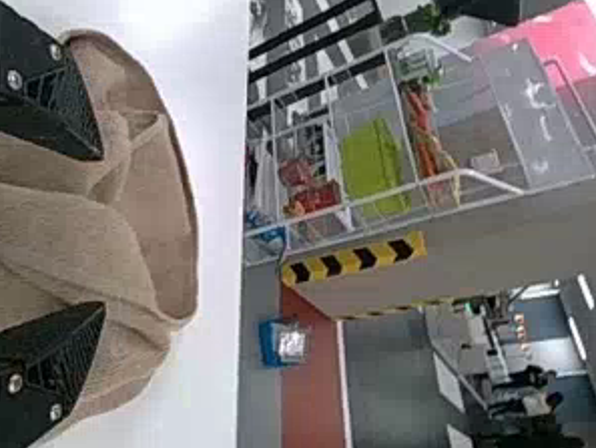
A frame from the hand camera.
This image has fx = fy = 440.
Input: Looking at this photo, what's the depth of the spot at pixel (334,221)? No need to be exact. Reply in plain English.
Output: Roughly 2.0 meters from the viewpoint.
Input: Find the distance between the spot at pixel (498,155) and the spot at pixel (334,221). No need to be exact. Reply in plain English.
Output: Straight line: 0.9 meters.
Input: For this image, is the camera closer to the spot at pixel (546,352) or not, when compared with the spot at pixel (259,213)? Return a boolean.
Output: false
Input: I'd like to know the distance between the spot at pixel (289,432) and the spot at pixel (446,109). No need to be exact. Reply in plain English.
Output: 1.9 meters or so.
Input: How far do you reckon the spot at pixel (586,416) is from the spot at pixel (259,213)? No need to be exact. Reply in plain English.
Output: roughly 11.7 meters
